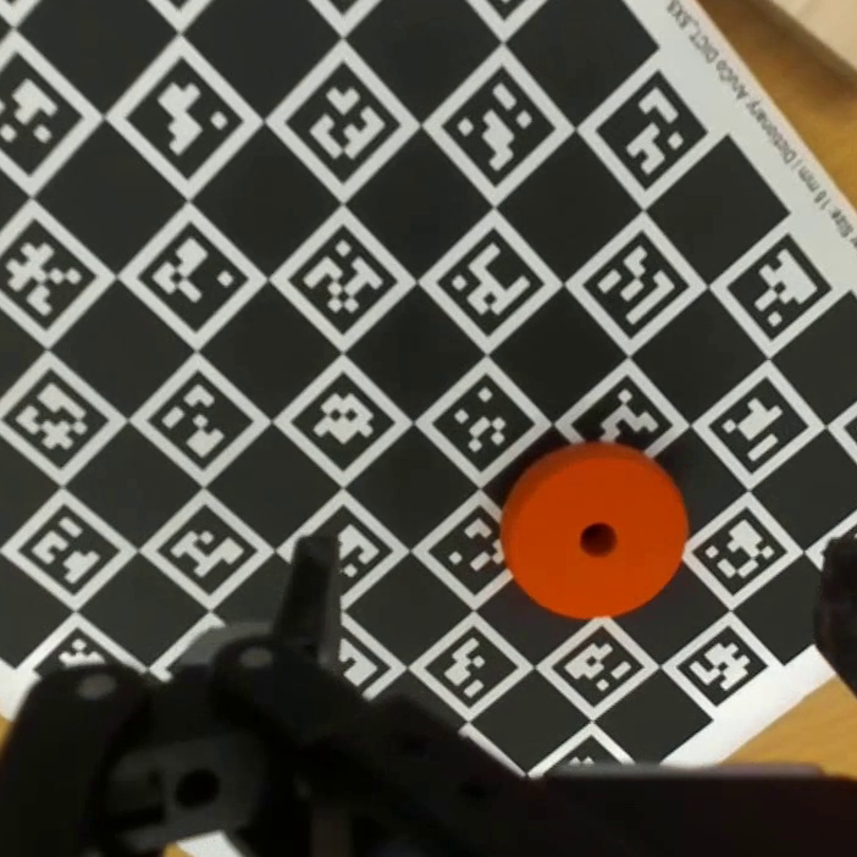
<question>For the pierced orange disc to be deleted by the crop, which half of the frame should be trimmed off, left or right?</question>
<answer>right</answer>
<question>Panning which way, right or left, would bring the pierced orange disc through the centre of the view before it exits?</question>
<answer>right</answer>
